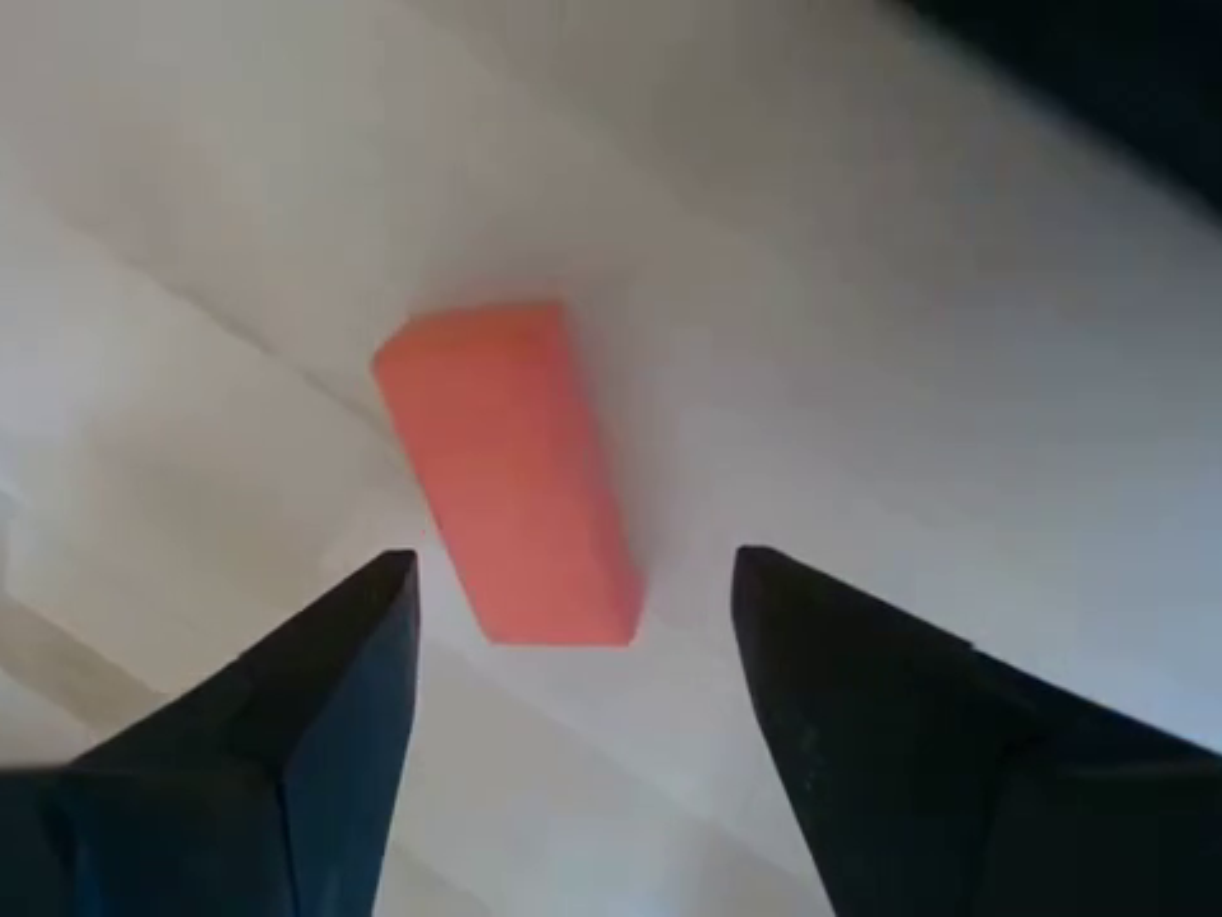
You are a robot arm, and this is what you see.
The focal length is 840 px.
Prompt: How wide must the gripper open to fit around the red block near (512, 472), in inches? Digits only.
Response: 1.2

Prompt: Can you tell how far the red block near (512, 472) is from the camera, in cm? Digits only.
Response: 13.4

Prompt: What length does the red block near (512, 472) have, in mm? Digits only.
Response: 62

